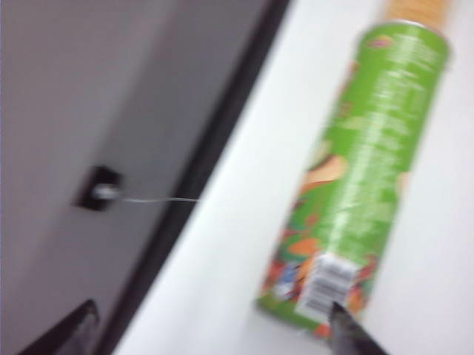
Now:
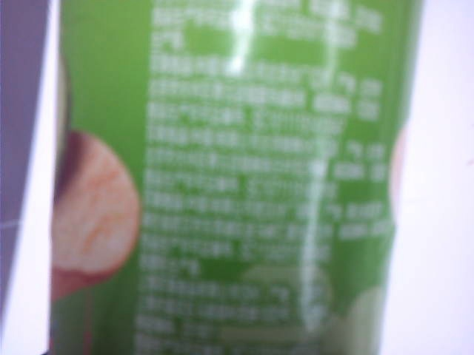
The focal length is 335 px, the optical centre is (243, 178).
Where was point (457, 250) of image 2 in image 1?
out of view
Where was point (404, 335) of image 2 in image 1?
out of view
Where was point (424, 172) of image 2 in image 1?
out of view
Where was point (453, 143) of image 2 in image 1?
out of view
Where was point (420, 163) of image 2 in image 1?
out of view
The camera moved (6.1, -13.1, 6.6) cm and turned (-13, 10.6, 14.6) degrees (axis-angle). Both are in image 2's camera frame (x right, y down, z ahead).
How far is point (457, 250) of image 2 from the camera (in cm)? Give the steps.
In image 1: out of view, so can't triangulate
Depth ≈ 20.3 cm
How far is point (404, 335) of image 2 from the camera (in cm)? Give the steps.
In image 1: out of view, so can't triangulate
Depth ≈ 20.3 cm
